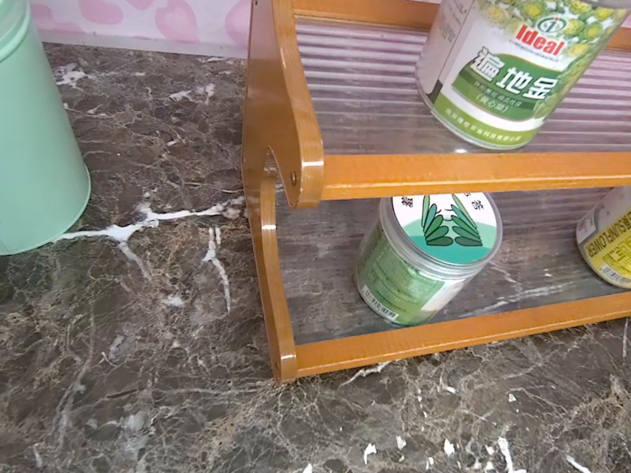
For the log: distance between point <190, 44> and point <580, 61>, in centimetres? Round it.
I'd say 39 centimetres.
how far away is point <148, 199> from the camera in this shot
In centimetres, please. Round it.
Roughly 37 centimetres from the viewpoint.
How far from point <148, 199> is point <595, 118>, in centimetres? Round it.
Around 34 centimetres.
